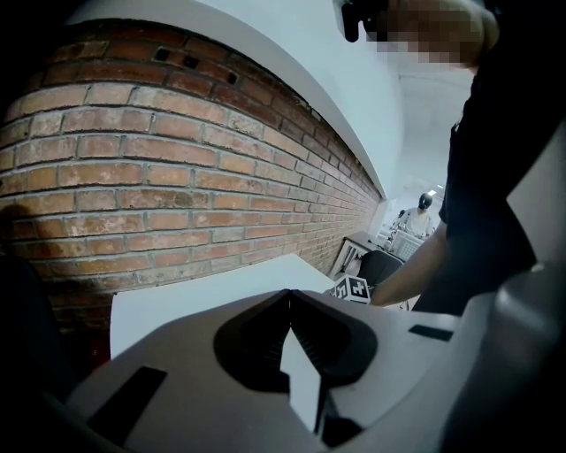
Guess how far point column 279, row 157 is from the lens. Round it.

46 centimeters

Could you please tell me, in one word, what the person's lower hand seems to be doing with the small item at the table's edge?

Holding

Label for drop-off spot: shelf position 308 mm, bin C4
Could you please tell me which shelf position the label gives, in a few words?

308 mm

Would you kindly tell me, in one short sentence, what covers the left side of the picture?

It is a brick wall.

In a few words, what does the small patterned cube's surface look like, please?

Black and white markings

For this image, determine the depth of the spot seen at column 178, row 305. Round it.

29 centimeters

